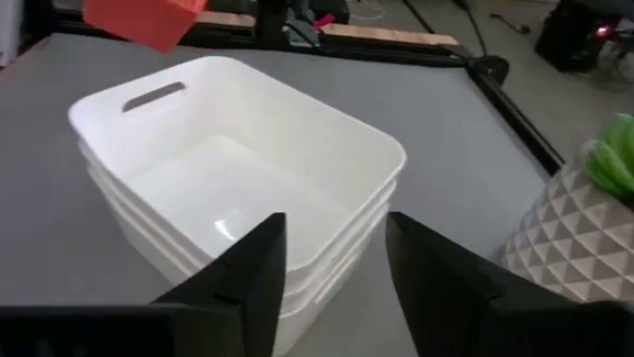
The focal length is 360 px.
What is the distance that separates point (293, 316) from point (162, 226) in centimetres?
9.3

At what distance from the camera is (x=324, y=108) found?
269 mm

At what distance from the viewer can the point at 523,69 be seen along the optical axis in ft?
9.064

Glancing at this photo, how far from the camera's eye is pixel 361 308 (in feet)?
0.936

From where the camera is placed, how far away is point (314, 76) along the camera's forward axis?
0.562 metres

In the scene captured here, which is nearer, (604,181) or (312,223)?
(604,181)

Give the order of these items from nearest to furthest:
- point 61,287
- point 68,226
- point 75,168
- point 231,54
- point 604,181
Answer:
point 604,181 → point 61,287 → point 68,226 → point 75,168 → point 231,54

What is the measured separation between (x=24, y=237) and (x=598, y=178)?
16.97 inches

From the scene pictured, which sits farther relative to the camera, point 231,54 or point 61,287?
point 231,54

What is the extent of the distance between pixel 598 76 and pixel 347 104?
327.9 cm

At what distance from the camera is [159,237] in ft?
0.745

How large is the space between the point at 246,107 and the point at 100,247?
17.0cm

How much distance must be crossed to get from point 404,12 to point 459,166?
3.299 m

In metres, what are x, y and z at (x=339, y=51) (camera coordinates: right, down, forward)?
(0.039, -0.221, 0.618)

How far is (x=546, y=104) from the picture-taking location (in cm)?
238.1

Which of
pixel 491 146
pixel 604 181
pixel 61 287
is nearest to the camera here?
pixel 604 181

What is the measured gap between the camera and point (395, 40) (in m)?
0.707

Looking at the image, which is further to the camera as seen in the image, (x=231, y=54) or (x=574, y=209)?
(x=231, y=54)

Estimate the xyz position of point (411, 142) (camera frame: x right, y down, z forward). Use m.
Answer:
(0.122, -0.047, 0.463)

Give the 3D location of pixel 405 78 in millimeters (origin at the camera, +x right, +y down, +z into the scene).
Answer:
(147, -166, 596)

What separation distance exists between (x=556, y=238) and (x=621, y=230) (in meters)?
0.045

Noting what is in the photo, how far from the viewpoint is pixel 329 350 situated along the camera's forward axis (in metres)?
0.258

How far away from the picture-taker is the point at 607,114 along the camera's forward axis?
7.807 ft
